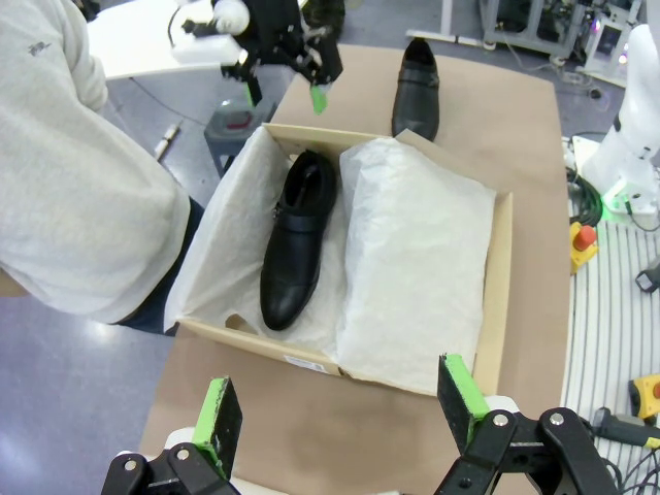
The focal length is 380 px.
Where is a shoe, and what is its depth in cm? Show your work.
Position in the image: (294, 240)
Endpoints: (277, 330), (317, 152)
Size in pixels = sqrt((317 - 277)^2 + (330 - 152)^2) = 182 px
Actual size ≈ 27.5 cm
Depth = focal length * actual size / size in pixels = 380 * 27.5 / 182 = 57.4 cm
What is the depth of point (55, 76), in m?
0.354
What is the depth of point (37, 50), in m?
0.308
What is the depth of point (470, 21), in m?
2.210
